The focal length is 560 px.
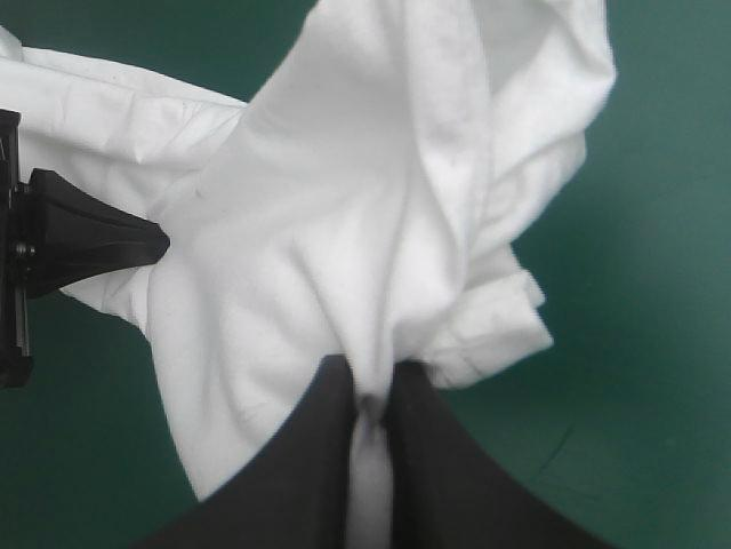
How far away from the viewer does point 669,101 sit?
9.37 inches

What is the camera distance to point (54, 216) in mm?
221

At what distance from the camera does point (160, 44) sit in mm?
368

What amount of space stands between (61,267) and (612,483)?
0.242 meters

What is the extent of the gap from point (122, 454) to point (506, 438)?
0.788 ft

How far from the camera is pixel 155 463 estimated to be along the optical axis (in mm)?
343

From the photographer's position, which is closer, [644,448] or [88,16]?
[644,448]

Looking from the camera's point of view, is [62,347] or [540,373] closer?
[540,373]

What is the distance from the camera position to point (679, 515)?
8.85 inches

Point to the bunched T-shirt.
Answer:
(378,207)

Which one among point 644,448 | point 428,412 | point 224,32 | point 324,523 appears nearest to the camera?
point 324,523

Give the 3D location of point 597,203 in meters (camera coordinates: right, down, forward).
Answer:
(0.102, -0.020, 0.247)

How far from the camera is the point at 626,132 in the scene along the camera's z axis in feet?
0.802

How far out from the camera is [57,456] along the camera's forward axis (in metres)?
0.381

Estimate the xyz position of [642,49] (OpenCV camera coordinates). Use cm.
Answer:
(11.9, -8.5, 24.4)

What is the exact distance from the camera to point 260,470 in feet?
0.250

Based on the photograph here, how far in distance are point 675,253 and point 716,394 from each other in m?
0.057

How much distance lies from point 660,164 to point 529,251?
0.064m
